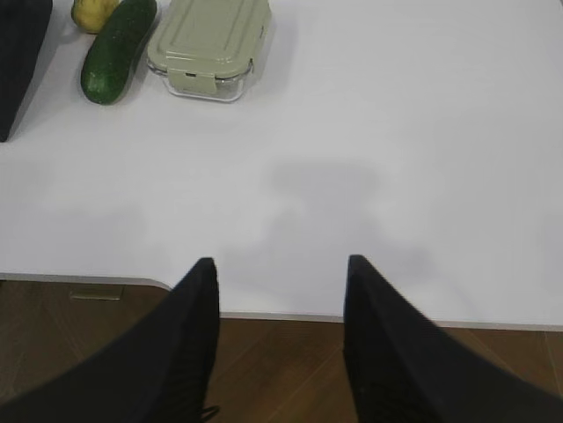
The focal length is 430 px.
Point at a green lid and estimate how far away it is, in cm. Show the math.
Position in the image: (206, 40)
Edges: (149, 46), (260, 46)
Span in the image = 260 - 149 = 111 px
Actual span ≈ 10.7 cm
Depth = focal length × actual span / span in the image = 430 × 10.7 / 111 = 41.5 cm
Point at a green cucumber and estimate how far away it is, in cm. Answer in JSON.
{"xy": [110, 61], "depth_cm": 42.9}
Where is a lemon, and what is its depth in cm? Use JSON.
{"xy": [91, 13], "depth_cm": 48.3}
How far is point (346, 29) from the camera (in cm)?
52.0
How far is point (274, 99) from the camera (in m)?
0.459
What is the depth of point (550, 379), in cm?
104.8
